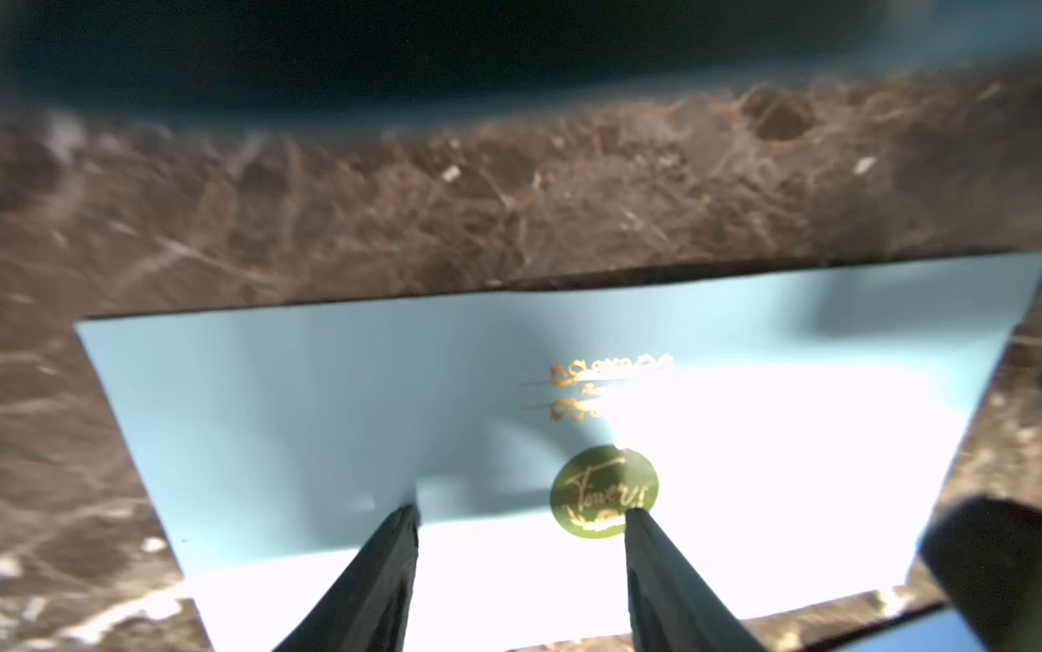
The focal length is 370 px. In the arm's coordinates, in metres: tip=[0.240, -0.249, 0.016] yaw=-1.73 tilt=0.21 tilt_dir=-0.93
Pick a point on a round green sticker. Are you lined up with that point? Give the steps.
Round green sticker: pixel (605, 483)
Where the gripper would land: (511, 515)
Offset right in the picture ≈ 0.026 m
Offset up in the picture ≈ 0.007 m
Picture right, in the arm's axes = (cos(yaw), sin(yaw)) = (cos(-1.73), sin(-1.73)) = (-0.159, -0.987)
Picture up, in the arm's axes = (-sin(yaw), cos(yaw)) = (0.987, -0.159)
Move = offset right × picture right + offset up × picture up = 0.026 × (-0.159, -0.987) + 0.007 × (0.987, -0.159) = (0.003, -0.027) m
Goal = tip + move = (0.240, -0.249) + (0.003, -0.027) = (0.243, -0.276) m
Length of the move = √(0.003² + (-0.027)²) = 0.027 m
Lined up (within 0.02 m)? 0.027 ≥ 0.02, so no
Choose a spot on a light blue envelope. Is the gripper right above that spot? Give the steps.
Light blue envelope: pixel (302, 417)
Where the gripper would land: (511, 515)
Offset right in the picture ≈ -0.048 m
Offset up in the picture ≈ 0.032 m
Picture right, in the arm's axes = (cos(yaw), sin(yaw)) = (cos(-1.73), sin(-1.73)) = (-0.159, -0.987)
Picture up, in the arm's axes = (-sin(yaw), cos(yaw)) = (0.987, -0.159)
Move = offset right × picture right + offset up × picture up = -0.048 × (-0.159, -0.987) + 0.032 × (0.987, -0.159) = (0.039, 0.042) m
Goal = tip + move = (0.240, -0.249) + (0.039, 0.042) = (0.279, -0.207) m
Length of the move = √(0.039² + 0.042²) = 0.057 m
Lined up (within 0.02 m)? 0.057 ≥ 0.02, so no
